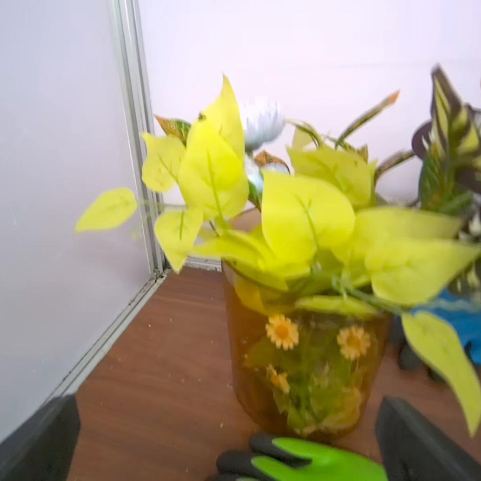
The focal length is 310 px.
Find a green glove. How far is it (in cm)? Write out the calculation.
Pixel: (280, 458)
Endpoints: (219, 457), (364, 457)
Apparent size = 364 - 219 = 145 px
Actual size ~ 12.6 cm
Depth = focal length * actual size / apparent size = 310 * 12.6 / 145 = 26.9 cm
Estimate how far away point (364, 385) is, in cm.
27.0
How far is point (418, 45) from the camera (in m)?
0.367
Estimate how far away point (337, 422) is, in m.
0.280
